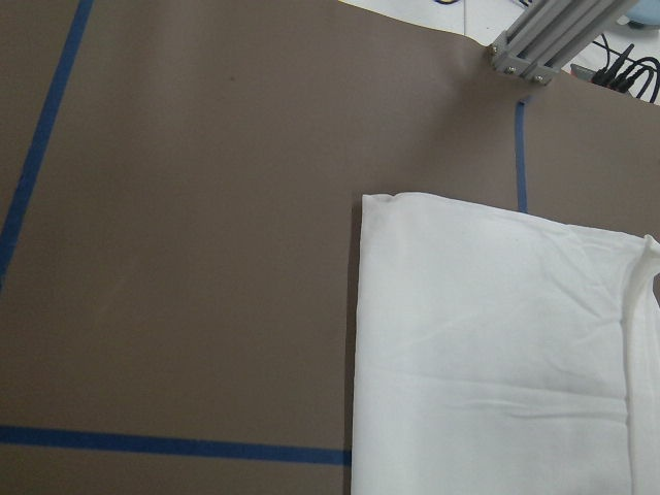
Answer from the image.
(1) Which of the spot at pixel (88,339) and the spot at pixel (576,364) is the camera farther from?
Solution: spot at pixel (576,364)
(2) Guess how far the spot at pixel (296,81) is from the lens. Measure in meters. Leave out the unit.
Solution: 0.412
(3) What's the distance from my viewpoint to the spot at pixel (358,192) (meters)? Leave out the unit.
Solution: 0.397
(4) distance camera the spot at pixel (267,87)
Measure in meters. Leave out the unit.
Solution: 0.401
(5) i need the depth for the spot at pixel (71,156)
Measure in meters. Leave out the unit.
Solution: 0.335
(6) What is the depth value of the spot at pixel (46,130) (meters)? Leave out the unit.
Solution: 0.335
(7) Distance, the spot at pixel (71,156) to the spot at pixel (267,87) (meters)? Leave out the unit.
Solution: 0.161
